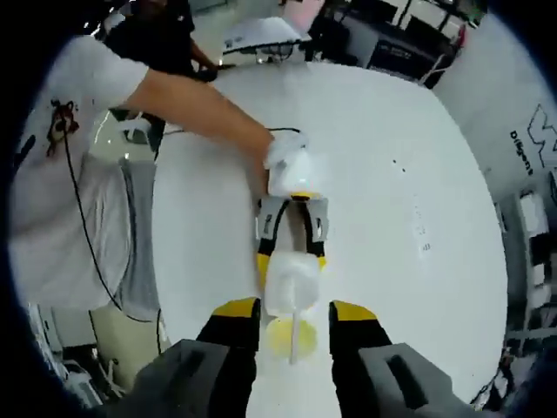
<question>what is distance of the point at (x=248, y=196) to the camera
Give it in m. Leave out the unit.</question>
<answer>0.353</answer>
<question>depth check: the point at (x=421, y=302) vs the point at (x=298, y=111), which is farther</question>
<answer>point at (x=298, y=111)</answer>
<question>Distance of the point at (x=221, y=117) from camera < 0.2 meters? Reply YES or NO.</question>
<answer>NO</answer>
